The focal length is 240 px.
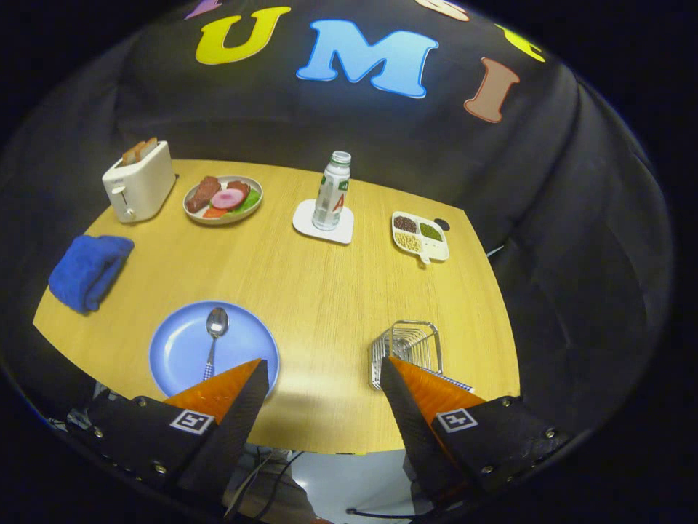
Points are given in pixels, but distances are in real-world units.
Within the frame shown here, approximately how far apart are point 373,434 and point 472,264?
0.539m

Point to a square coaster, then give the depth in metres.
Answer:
(307,223), 0.539 metres

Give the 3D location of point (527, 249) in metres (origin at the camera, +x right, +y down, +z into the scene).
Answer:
(0.631, -0.059, 0.664)

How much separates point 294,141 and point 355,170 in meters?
0.221

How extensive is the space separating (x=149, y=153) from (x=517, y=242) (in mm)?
1179

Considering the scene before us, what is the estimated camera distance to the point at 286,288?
0.412 meters

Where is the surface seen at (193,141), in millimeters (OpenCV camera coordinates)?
(-523, -493, 591)

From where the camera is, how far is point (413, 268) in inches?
20.86

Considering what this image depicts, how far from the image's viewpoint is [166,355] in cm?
25.1

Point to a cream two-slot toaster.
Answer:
(139, 182)

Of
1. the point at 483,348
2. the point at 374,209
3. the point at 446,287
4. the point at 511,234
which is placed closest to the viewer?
the point at 483,348

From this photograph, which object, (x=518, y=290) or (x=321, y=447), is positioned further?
(x=518, y=290)

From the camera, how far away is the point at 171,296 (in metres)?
0.332

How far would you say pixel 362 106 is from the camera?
1.706ft

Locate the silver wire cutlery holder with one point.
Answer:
(407,349)

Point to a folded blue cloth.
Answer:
[89,271]

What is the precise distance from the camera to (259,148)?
0.644m

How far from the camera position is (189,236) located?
1.418ft

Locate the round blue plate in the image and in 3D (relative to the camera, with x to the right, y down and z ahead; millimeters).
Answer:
[242, 340], at (-159, 135, 316)

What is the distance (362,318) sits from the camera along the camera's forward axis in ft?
1.341

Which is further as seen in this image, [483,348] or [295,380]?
[483,348]

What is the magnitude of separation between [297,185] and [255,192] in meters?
0.144
